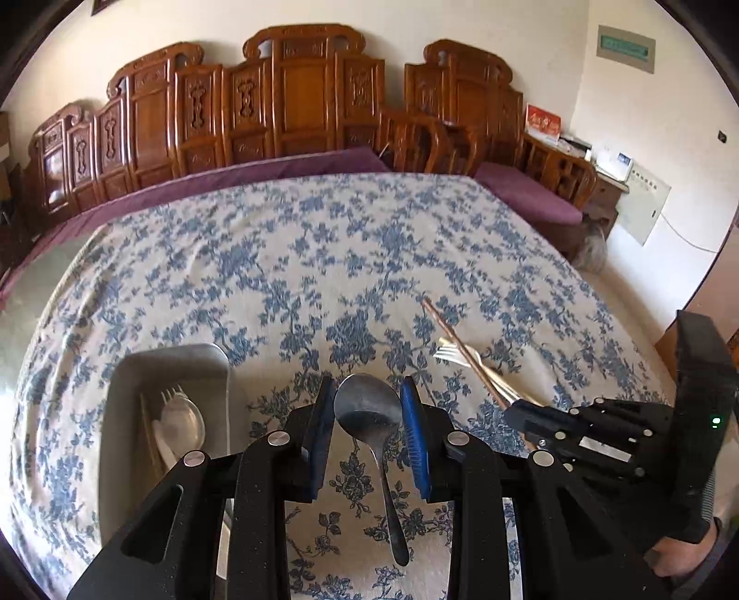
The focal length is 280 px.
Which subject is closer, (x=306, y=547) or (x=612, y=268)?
(x=306, y=547)

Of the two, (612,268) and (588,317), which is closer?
(588,317)

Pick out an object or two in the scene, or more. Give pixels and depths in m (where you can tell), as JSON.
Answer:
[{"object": "tray", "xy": [121, 393]}, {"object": "metal spoon", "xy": [368, 406], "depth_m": 0.121}]

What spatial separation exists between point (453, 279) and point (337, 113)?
1.05 metres

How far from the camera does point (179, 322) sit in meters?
0.28

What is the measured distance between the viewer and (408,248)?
0.40 meters

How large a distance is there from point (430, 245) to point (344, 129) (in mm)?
954

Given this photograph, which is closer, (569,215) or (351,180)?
(351,180)

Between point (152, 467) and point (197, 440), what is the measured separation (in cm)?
6.5

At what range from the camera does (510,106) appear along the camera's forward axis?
1.08m

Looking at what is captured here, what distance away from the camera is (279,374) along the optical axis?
25.0 centimetres

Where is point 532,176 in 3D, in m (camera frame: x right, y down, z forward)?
(0.858, -0.722, 1.183)

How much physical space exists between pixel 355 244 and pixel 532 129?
1553 millimetres

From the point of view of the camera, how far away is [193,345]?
0.20 metres

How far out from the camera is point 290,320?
0.970 feet

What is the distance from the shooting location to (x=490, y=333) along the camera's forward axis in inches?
11.87

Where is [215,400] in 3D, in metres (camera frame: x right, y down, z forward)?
(-0.138, 0.078, 0.220)

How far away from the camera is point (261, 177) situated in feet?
2.79
